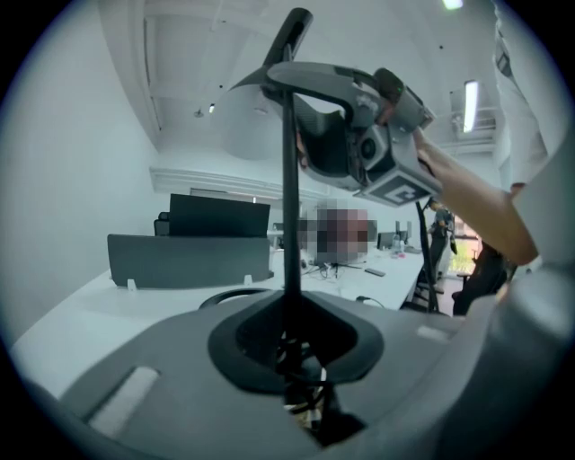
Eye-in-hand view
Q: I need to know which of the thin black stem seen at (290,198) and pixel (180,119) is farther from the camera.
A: Pixel (180,119).
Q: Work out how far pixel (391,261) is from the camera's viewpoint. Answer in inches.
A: 47.0 in.
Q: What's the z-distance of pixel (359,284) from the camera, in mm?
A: 746 mm.
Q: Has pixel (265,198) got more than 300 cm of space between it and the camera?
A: Yes.
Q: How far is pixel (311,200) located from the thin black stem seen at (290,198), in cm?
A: 507.2 cm.
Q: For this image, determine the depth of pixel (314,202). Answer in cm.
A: 505.8 cm.
